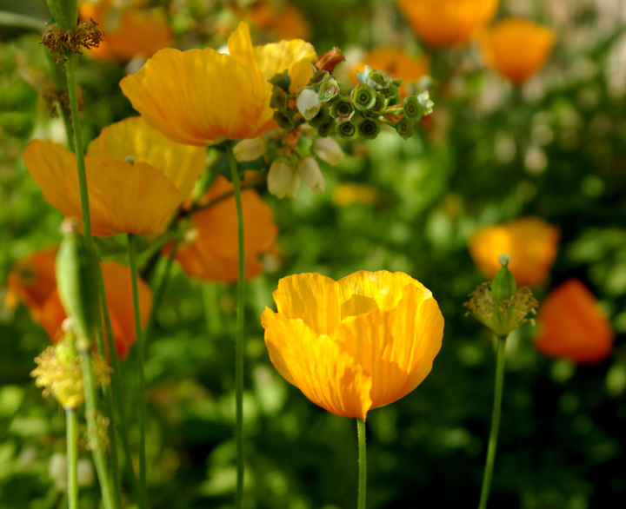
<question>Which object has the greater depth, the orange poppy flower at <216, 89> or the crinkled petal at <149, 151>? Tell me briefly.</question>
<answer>The crinkled petal.</answer>
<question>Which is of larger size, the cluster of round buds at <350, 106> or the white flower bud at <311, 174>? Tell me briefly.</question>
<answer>That would be the cluster of round buds.</answer>
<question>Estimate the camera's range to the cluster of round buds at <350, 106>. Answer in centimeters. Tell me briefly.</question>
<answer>Estimated at 26.1 centimetres.</answer>
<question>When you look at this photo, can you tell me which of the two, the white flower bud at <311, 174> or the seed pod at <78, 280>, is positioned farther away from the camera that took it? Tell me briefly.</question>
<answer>The white flower bud is farther.</answer>
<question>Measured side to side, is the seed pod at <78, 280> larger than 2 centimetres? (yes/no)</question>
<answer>No</answer>
